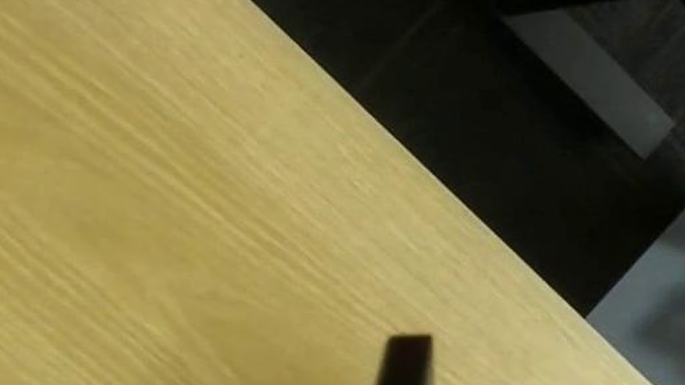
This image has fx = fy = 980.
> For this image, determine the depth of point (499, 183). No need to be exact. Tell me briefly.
Relative to the camera, point (499, 183) sits at a depth of 1.3 metres.
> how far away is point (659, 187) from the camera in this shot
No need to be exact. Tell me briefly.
From where the picture was taken, point (659, 187) is about 1.4 metres away.
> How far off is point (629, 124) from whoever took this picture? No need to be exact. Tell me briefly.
The camera is separated from point (629, 124) by 1.3 metres.
